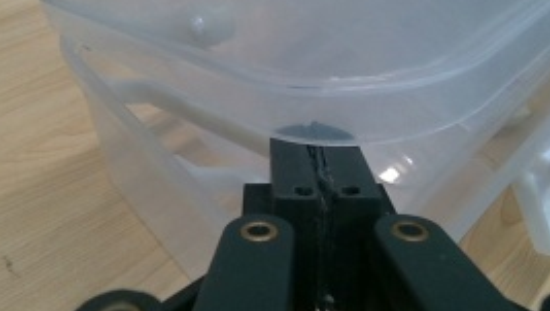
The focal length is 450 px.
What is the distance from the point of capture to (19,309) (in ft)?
0.71

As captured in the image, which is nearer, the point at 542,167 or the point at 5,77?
the point at 542,167

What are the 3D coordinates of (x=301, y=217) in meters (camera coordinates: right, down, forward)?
(0.005, 0.011, 0.082)

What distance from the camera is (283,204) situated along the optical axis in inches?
3.25

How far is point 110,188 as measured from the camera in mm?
264

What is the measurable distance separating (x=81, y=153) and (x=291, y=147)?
0.700ft

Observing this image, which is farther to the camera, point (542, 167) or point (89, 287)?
point (89, 287)

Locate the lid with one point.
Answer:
(320, 11)

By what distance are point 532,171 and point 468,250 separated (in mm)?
88

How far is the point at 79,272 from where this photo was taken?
0.23 meters

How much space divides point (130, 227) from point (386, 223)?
204 mm

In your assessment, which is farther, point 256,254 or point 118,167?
point 118,167

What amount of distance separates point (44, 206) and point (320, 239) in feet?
0.72

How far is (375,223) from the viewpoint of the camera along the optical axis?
3.00 inches

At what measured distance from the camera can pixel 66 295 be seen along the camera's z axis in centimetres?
22.4

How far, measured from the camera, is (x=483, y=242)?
27.9 centimetres

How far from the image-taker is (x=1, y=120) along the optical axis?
282mm

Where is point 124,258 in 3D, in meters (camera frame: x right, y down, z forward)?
(-0.081, 0.055, 0.240)
